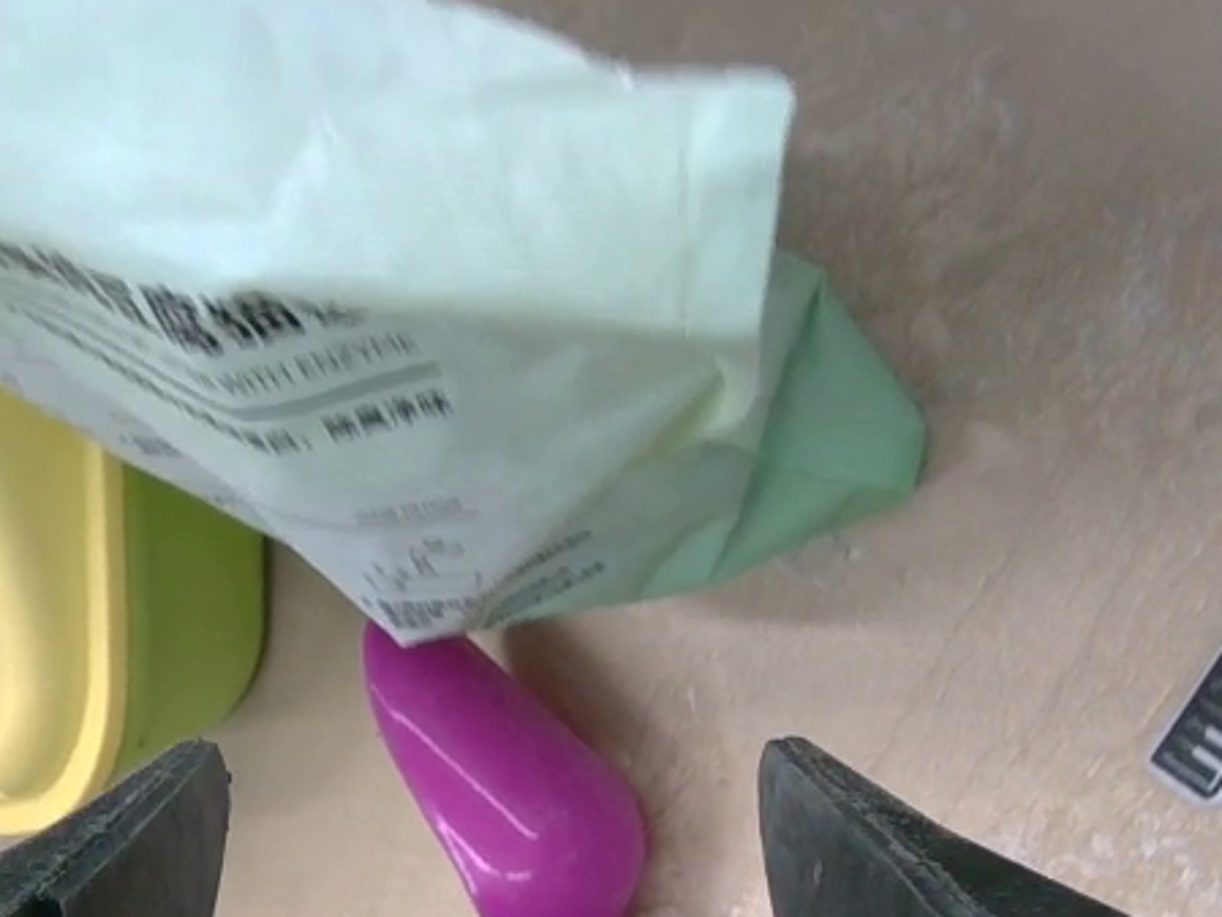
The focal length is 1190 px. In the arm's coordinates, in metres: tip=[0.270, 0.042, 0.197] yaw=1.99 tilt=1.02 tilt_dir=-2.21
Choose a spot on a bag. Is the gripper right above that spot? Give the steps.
Bag: pixel (325, 235)
Going straight down, the gripper lands at: (972, 663)
Offset right in the picture ≈ -0.020 m
Offset up in the picture ≈ 0.067 m
Picture right, in the arm's axes = (cos(yaw), sin(yaw)) = (cos(1.99), sin(1.99)) = (-0.407, 0.913)
Picture up, in the arm's axes = (-sin(yaw), cos(yaw)) = (-0.913, -0.407)
Move = offset right * picture right + offset up * picture up = -0.020 * (-0.407, 0.913) + 0.067 * (-0.913, -0.407) = (-0.053, -0.046) m
Goal = tip + move = (0.270, 0.042) + (-0.053, -0.046) = (0.217, -0.004) m
Length of the move = sqrt((-0.053)^2 + (-0.046)^2) = 0.070 m
Lined up (within 0.02 m)? 0.070 >= 0.02, so no
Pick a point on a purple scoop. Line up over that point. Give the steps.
Purple scoop: pixel (534, 814)
Going straight down, the gripper lands at: (972, 663)
Offset right in the picture ≈ -0.101 m
Offset up in the picture ≈ -0.043 m
Picture right, in the arm's axes = (cos(yaw), sin(yaw)) = (cos(1.99), sin(1.99)) = (-0.407, 0.913)
Picture up, in the arm's axes = (-sin(yaw), cos(yaw)) = (-0.913, -0.407)
Move = offset right * picture right + offset up * picture up = -0.101 * (-0.407, 0.913) + (-0.043) * (-0.913, -0.407) = (0.080, -0.075) m
Goal = tip + move = (0.270, 0.042) + (0.080, -0.075) = (0.350, -0.033) m
Length of the move = sqrt(0.080^2 + (-0.075)^2) = 0.110 m
Lined up to begin with (within 0.02 m)? 0.110 >= 0.02, so no
